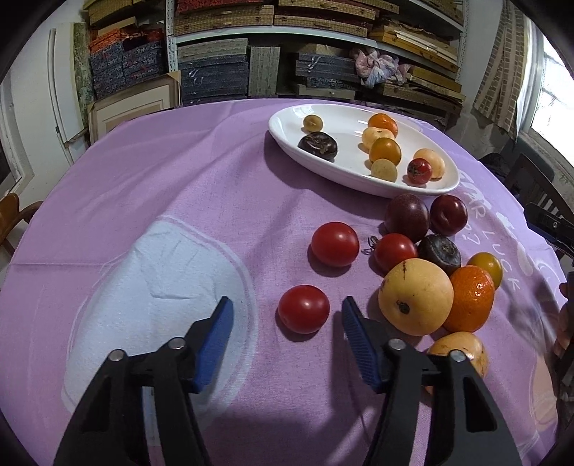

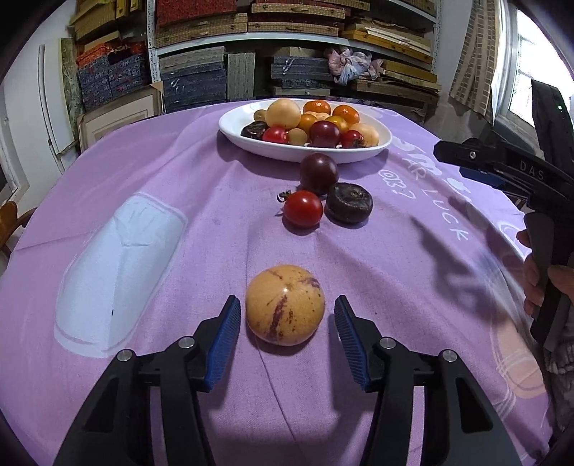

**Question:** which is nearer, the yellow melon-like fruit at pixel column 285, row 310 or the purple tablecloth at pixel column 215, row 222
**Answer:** In the comparison between the yellow melon-like fruit at pixel column 285, row 310 and the purple tablecloth at pixel column 215, row 222, the closer to the camera is the yellow melon-like fruit.

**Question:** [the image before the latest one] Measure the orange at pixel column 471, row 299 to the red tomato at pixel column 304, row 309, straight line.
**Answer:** Going straight from the orange at pixel column 471, row 299 to the red tomato at pixel column 304, row 309 covers 10.3 centimetres.

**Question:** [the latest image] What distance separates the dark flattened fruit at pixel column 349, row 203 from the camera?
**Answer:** By my estimate, the dark flattened fruit at pixel column 349, row 203 is 17.3 centimetres from the camera.

